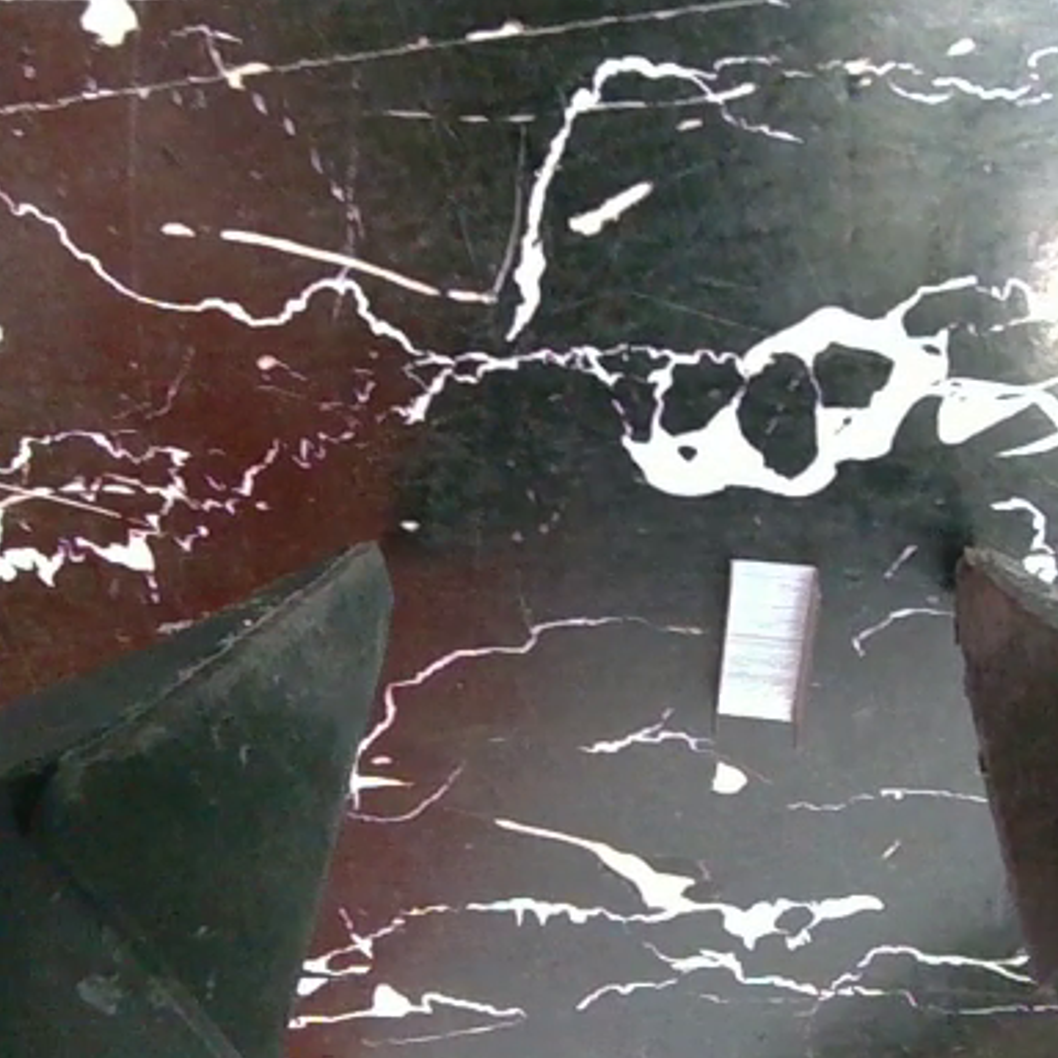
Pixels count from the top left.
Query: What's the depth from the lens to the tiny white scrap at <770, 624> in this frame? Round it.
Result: ~16 cm.
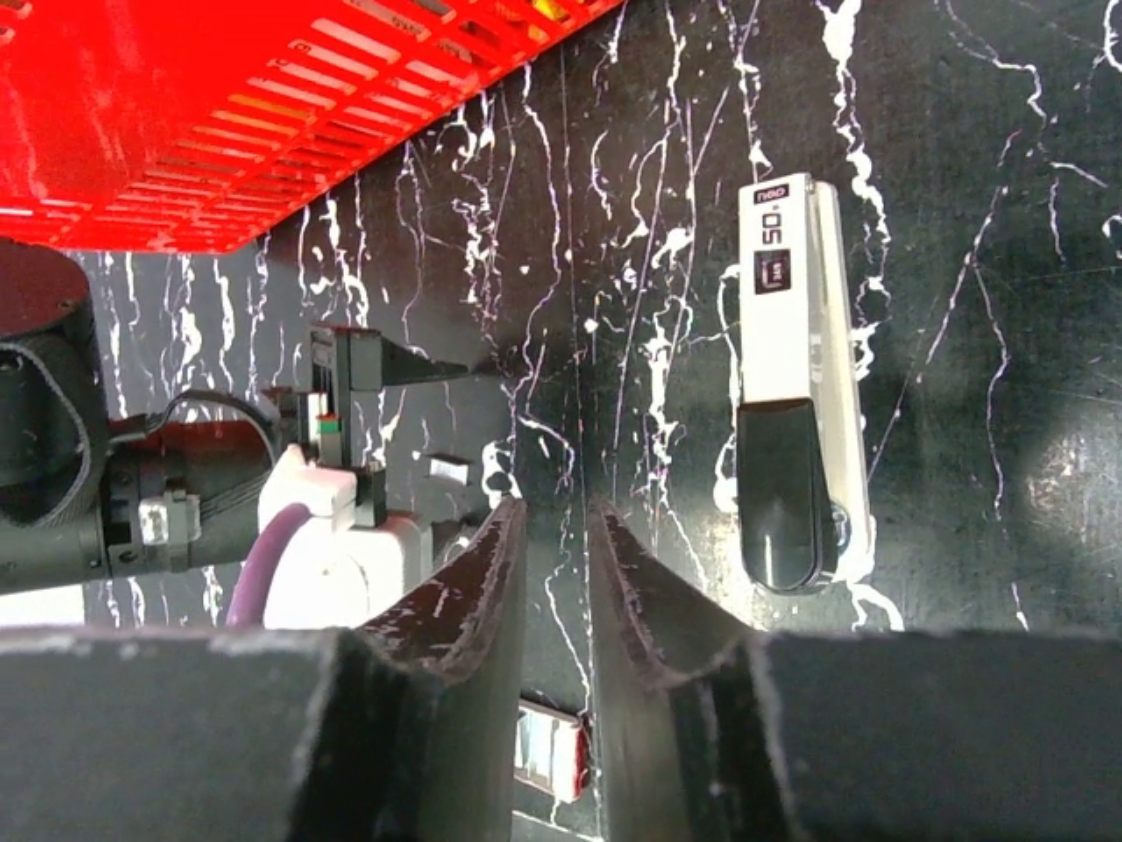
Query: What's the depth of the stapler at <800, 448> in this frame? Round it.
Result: ~22 cm.
